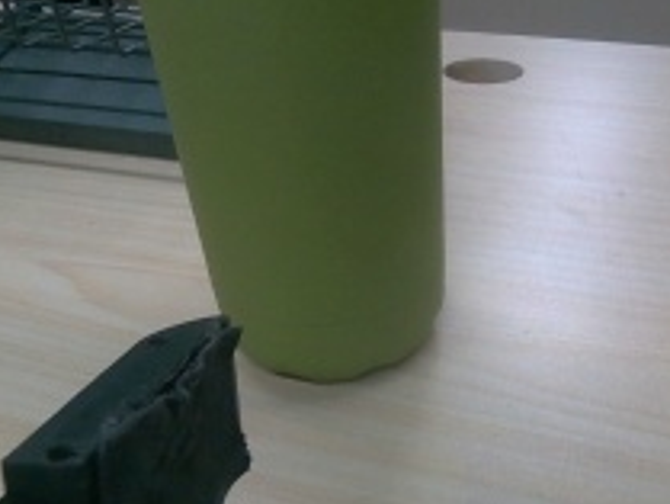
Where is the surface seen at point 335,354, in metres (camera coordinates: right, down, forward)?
(0.001, 0.030, 0.202)

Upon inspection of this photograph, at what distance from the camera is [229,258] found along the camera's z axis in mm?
199

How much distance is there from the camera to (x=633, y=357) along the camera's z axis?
204 millimetres

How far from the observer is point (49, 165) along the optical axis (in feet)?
1.176

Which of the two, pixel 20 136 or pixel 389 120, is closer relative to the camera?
pixel 389 120

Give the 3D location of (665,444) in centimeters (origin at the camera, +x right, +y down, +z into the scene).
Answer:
(8.9, 5.2, 17.4)

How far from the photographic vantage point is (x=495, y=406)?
0.635 feet

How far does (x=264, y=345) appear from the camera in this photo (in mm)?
208

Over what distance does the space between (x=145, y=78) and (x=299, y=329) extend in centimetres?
22.2

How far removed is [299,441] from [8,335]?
113 millimetres

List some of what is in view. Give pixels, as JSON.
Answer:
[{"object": "wire rack", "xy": [20, 65]}]

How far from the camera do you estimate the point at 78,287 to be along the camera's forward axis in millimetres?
264

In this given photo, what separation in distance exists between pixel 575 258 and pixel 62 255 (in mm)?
196

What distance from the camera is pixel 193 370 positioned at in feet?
0.275

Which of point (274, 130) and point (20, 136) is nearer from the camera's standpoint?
point (274, 130)

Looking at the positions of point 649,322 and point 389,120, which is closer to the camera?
point 389,120

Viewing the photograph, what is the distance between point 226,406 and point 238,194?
3.87 inches

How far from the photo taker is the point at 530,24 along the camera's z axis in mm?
1562
